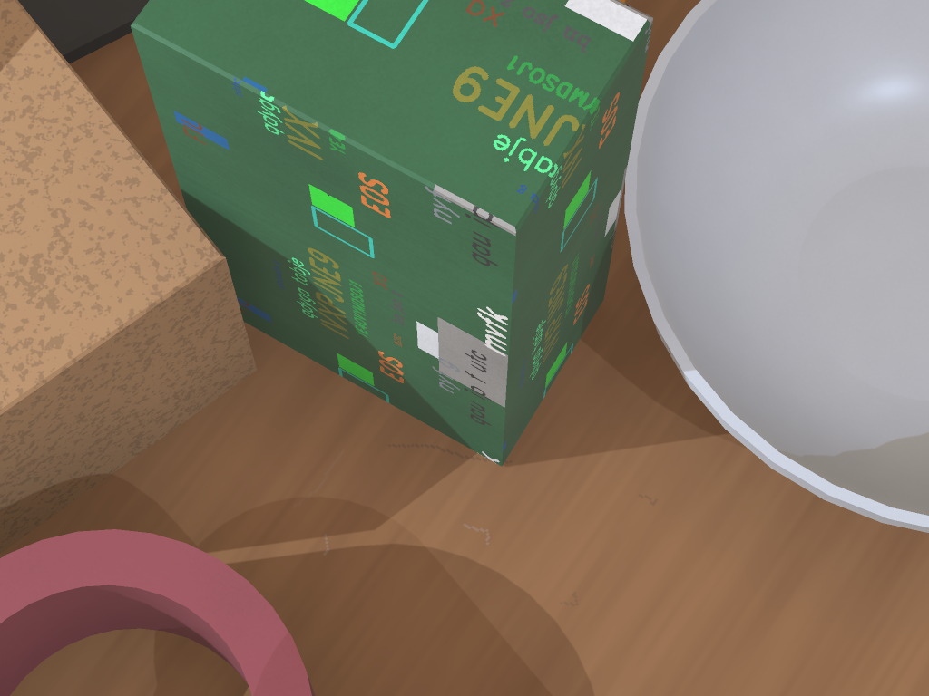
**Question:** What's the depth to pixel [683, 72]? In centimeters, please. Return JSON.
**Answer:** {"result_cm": 54.2}

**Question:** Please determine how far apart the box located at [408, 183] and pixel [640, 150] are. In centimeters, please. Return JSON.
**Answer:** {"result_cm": 12.7}

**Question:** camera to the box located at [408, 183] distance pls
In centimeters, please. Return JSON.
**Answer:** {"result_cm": 41.1}

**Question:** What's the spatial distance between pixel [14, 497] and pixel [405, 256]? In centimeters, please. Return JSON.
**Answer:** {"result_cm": 13.7}

